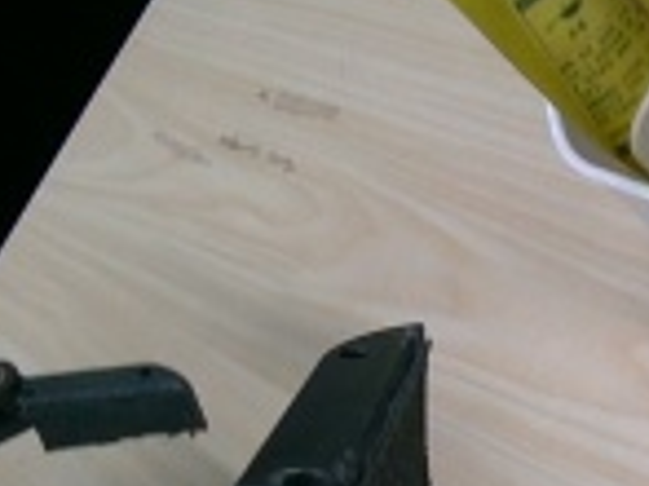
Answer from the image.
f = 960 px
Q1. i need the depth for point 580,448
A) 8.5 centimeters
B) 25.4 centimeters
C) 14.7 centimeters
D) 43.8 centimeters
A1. B

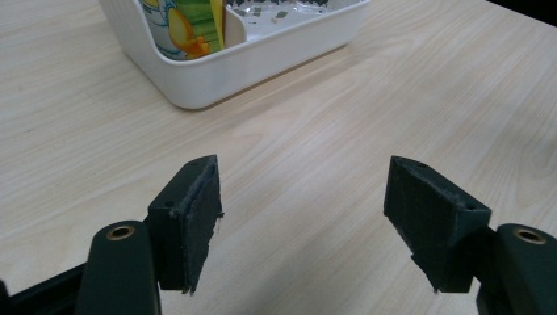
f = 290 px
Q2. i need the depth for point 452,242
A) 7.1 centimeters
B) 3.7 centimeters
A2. A

